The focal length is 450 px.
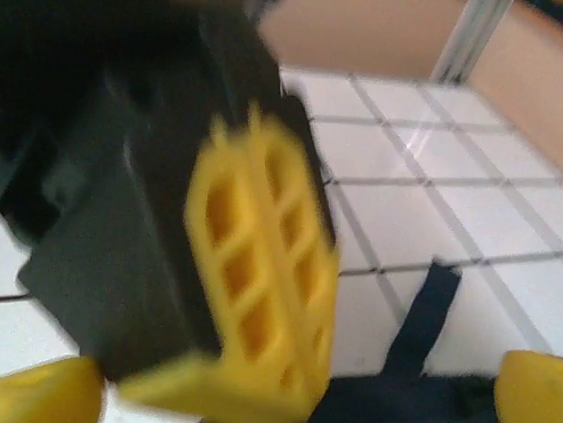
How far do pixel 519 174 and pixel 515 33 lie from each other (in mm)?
243

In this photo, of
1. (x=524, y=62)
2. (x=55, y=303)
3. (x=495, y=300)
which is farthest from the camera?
(x=524, y=62)

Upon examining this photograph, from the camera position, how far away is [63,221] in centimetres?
8.4

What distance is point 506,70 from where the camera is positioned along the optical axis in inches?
24.56

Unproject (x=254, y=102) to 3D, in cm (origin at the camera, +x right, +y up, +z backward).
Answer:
(-0.6, 2.3, -9.4)

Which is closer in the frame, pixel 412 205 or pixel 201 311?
pixel 201 311

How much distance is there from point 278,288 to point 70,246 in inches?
1.60

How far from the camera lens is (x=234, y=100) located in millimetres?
89

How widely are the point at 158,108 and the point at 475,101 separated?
62.2cm

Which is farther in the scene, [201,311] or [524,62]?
[524,62]

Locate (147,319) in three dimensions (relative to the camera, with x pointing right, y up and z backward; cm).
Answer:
(-2.3, -1.9, -7.7)

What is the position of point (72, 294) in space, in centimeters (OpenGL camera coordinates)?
(-4.2, -1.7, -9.0)

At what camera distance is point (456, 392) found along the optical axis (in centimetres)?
24.6

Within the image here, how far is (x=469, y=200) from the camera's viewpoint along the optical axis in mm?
431

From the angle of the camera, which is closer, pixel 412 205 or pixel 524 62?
pixel 412 205

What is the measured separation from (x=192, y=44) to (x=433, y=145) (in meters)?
0.442

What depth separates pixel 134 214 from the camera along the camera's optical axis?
0.071m

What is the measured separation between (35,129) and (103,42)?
0.025 metres

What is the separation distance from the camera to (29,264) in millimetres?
98

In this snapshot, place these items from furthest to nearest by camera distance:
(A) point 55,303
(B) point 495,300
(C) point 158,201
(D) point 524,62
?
(D) point 524,62
(B) point 495,300
(A) point 55,303
(C) point 158,201

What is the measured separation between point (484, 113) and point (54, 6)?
0.609 meters

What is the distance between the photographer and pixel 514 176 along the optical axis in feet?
1.593

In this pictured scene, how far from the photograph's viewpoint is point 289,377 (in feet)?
0.306
